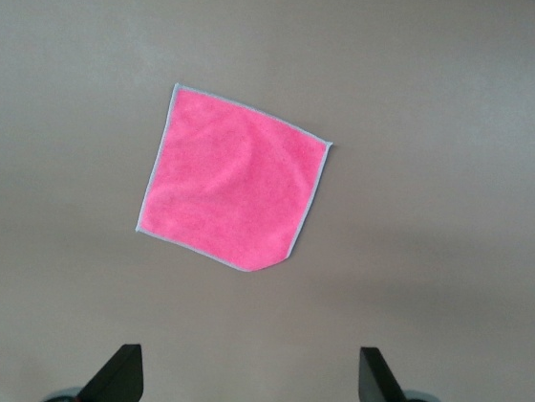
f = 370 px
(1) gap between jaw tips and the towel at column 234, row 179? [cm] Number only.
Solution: 41.2
